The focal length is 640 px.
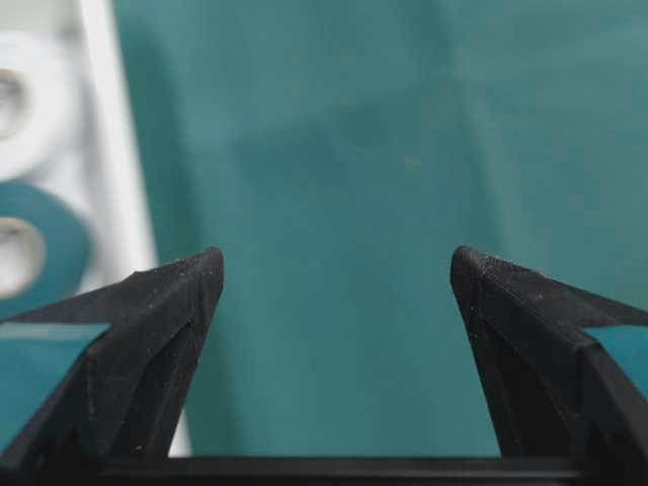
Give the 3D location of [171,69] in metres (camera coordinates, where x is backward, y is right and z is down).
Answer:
(-0.316, -0.070, -0.083)

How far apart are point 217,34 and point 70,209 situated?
110mm

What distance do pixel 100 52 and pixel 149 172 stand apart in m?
0.059

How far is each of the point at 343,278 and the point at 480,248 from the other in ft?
0.200

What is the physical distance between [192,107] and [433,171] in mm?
119

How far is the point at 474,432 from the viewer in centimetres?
26.8

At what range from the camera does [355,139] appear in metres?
0.296

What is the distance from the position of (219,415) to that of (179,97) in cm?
15.1

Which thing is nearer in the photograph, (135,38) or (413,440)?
(413,440)

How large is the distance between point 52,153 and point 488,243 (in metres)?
0.205

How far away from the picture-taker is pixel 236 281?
293mm

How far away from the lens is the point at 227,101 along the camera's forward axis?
0.309 metres

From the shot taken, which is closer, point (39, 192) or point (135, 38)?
point (39, 192)

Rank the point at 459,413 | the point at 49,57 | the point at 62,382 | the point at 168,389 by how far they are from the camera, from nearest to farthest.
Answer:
the point at 62,382 < the point at 168,389 < the point at 459,413 < the point at 49,57

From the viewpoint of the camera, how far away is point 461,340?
0.275 meters

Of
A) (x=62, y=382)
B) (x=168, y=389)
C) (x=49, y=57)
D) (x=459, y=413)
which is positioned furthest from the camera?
(x=49, y=57)

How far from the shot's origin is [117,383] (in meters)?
0.109

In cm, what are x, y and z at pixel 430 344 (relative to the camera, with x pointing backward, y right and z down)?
(-27.6, 5.0, 4.6)

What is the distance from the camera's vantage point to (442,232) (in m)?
0.283

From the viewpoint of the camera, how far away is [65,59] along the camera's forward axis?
323 millimetres

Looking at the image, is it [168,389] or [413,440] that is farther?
[413,440]

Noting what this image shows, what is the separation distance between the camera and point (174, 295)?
0.431 ft

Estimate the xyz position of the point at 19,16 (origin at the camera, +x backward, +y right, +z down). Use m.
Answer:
(-0.317, -0.145, -0.110)
